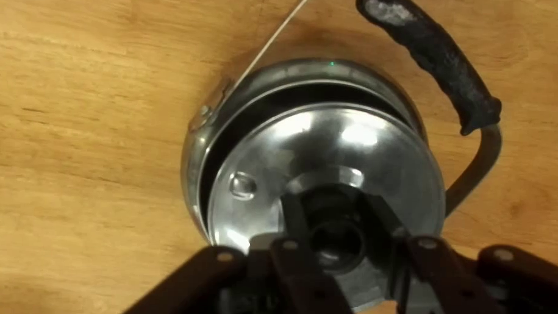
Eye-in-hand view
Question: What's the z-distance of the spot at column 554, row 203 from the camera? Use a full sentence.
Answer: Seen from the camera, the spot at column 554, row 203 lies at a depth of 28.0 cm.

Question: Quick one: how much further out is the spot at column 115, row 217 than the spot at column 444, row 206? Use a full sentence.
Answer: The depth offset of the spot at column 115, row 217 relative to the spot at column 444, row 206 is 7.7 cm.

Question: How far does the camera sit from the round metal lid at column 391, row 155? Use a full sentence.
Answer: From the lens, the round metal lid at column 391, row 155 is about 17.0 cm away.

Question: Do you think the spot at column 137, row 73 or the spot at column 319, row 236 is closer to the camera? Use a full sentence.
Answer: When the spot at column 137, row 73 and the spot at column 319, row 236 are compared by distance to the camera, the closer is the spot at column 319, row 236.

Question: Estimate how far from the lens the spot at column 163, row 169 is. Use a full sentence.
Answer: The camera sees the spot at column 163, row 169 at a depth of 25.0 cm.

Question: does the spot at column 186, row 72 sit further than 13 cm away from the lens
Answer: yes

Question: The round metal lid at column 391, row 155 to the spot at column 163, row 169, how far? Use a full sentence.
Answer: A string stretched from the round metal lid at column 391, row 155 to the spot at column 163, row 169 would measure 13.4 cm.

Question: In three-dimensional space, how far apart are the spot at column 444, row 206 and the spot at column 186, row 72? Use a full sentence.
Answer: The 3D distance between the spot at column 444, row 206 and the spot at column 186, row 72 comes to 14.0 cm.

